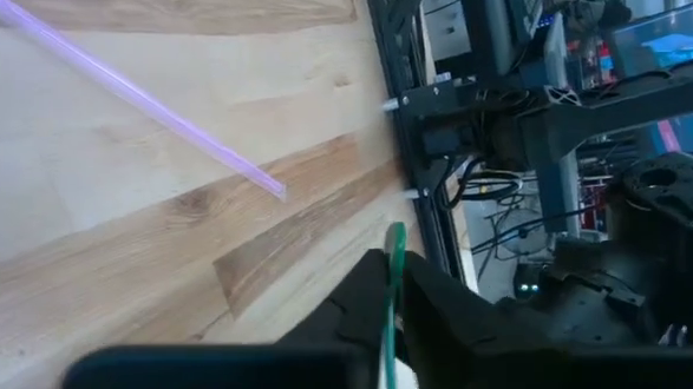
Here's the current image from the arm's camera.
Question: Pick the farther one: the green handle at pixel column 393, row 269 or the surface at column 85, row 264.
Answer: The surface at column 85, row 264, it's more distant.

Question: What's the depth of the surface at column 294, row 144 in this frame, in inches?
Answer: It's about 12.2in away.

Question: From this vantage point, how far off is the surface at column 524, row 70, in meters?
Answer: Depth: 0.772m.

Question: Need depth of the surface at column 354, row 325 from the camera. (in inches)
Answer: 2.5in or so.

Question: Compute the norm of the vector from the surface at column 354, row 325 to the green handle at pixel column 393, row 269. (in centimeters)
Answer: The distance is about 3.5cm.

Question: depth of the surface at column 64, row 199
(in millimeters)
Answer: Roughly 173mm.

